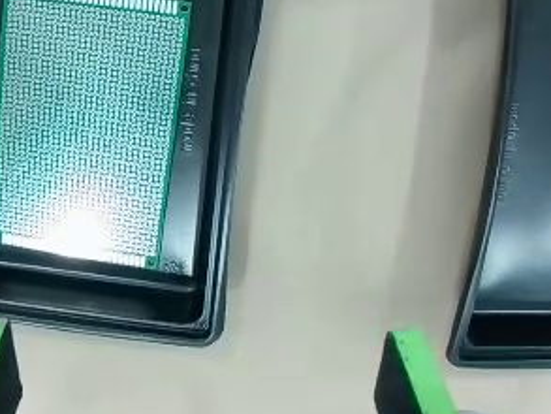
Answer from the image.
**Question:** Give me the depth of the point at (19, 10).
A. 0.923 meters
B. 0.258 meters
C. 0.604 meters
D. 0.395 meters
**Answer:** B

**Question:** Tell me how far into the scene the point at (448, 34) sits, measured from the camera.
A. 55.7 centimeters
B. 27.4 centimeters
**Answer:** B

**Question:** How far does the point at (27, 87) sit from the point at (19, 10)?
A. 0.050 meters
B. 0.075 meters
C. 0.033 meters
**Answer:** C

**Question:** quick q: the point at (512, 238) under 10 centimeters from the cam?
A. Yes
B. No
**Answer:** B

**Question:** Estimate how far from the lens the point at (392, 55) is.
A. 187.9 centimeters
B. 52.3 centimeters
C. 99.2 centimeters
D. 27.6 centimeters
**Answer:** D

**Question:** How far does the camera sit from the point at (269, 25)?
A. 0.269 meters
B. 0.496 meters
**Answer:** A

